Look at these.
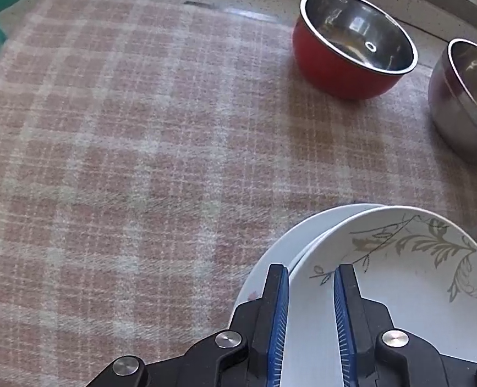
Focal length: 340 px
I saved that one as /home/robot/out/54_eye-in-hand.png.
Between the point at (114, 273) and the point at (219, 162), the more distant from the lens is the point at (219, 162).
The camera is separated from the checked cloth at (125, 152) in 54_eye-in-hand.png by 21.7 centimeters.
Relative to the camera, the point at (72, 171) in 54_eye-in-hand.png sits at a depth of 20.4 centimeters.
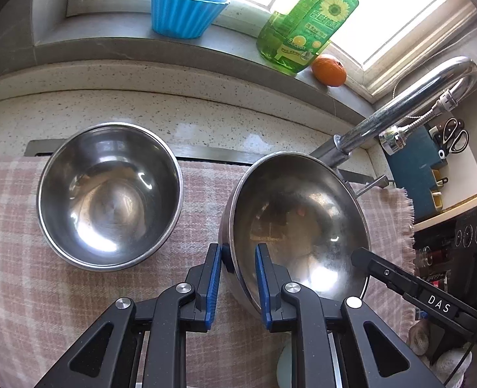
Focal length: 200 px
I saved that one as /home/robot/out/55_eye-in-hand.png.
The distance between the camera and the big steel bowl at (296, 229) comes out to 17.5 centimeters.
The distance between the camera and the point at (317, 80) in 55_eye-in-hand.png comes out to 32.8 centimeters.
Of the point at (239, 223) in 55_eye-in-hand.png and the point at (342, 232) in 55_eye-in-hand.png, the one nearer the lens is the point at (239, 223) in 55_eye-in-hand.png.
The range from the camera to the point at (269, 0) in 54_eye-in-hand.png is 36.6 centimeters.
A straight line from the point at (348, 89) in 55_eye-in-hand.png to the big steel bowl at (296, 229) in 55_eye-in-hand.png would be 44.6 centimeters long.
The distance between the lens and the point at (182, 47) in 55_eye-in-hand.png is 21.0 centimeters.
